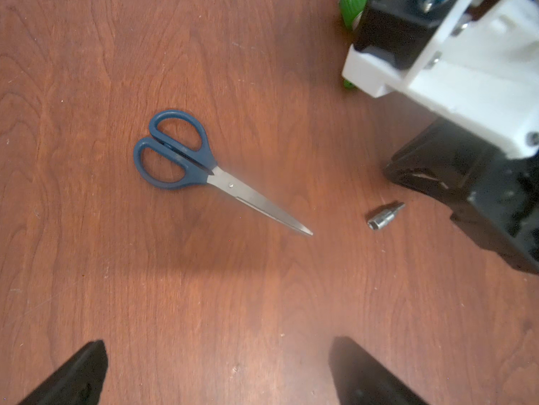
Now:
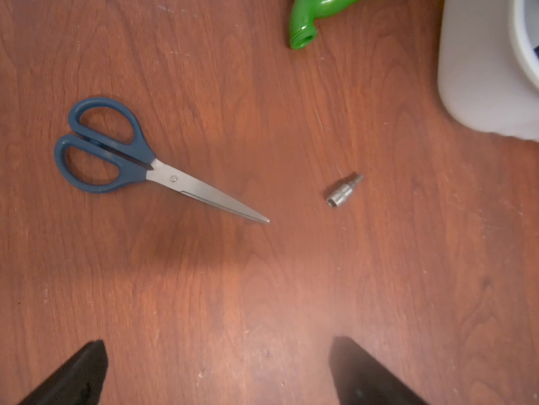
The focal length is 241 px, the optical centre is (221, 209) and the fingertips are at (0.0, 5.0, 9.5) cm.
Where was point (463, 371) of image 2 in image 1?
out of view
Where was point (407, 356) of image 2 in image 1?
[440, 387]
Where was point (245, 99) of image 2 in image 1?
[299, 125]
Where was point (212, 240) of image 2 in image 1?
[258, 245]
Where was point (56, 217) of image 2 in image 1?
[125, 205]
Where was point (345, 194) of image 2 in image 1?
[386, 218]
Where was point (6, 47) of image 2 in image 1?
[106, 64]
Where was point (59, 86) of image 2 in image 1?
[143, 98]
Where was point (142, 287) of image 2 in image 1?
[190, 277]
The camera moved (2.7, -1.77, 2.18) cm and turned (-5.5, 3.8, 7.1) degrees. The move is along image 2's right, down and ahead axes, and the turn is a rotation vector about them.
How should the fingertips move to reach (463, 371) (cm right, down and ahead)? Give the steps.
Match in image 1: out of view, so can't triangulate
Depth ≈ 19.1 cm
Right of the camera ≈ 19.4 cm
Down from the camera ≈ 12.0 cm
Offset = (right, down, depth) − fingertips = (19.4, 12.0, 19.1) − (0.0, 5.0, 9.5) = (19.4, 7.0, 9.6) cm
Between the fingers? no
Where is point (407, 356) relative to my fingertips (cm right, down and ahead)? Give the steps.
Match in image 1: (440, 387)
Lens distortion: small
Corrected for the turn = (440, 387) rotated by (5.5, -3.8, -7.1) degrees = (418, 321)
Parallax in y = 321 − 356 = -35 px
Pixels from centre = 321 − 209 = 112 px
Depth = (focal length × move down − pixels from centre × move ahead) / parallax = (241 × (-1.77) − 112 × 2.18) / (-35) = (-426.57 − 244.16) / (-35) = -670.73 / (-35) = 19.2 cm
Right of the camera ≈ 14.9 cm
Down from the camera ≈ 10.9 cm
Offset = (right, down, depth) − fingertips = (14.9, 10.9, 19.2) − (0.0, 5.0, 9.5) = (14.9, 5.9, 9.7) cm
Between the fingers? no
